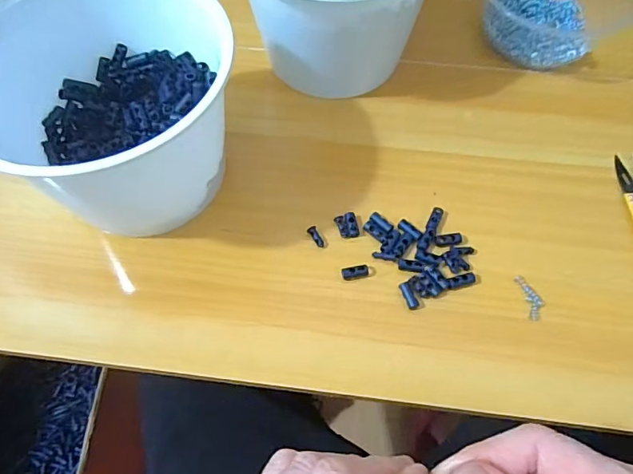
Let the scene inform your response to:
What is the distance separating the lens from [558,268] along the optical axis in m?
0.335

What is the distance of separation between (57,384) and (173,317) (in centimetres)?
53.3

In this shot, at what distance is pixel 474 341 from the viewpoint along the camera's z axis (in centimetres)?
30.9

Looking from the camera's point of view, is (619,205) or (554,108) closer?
(619,205)

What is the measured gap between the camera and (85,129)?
36.0 cm

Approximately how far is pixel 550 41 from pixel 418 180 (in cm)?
19.3

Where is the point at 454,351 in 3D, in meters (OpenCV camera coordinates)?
(0.091, 0.075, 0.307)

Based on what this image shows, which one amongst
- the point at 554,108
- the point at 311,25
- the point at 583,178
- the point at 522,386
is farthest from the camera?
the point at 554,108

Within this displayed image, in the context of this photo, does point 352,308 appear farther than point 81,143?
No

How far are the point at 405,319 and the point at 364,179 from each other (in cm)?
11.6

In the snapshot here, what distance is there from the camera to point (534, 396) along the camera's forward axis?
0.959 feet

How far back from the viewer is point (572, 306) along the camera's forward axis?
1.053 ft

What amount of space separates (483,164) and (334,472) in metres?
0.281

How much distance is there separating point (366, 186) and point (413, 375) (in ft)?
0.476

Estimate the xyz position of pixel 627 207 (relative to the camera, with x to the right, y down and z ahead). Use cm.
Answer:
(23.5, -2.3, 35.4)

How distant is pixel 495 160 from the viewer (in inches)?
15.10

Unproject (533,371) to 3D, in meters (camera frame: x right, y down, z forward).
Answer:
(0.139, 0.086, 0.299)

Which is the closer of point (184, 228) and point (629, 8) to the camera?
point (184, 228)

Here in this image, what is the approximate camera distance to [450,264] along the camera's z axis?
329 millimetres

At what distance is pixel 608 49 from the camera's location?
17.09 inches

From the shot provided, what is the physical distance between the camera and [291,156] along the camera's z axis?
0.383 meters

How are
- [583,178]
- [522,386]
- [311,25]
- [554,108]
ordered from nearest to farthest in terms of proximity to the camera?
[522,386] → [311,25] → [583,178] → [554,108]

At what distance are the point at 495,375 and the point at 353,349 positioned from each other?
0.092 m
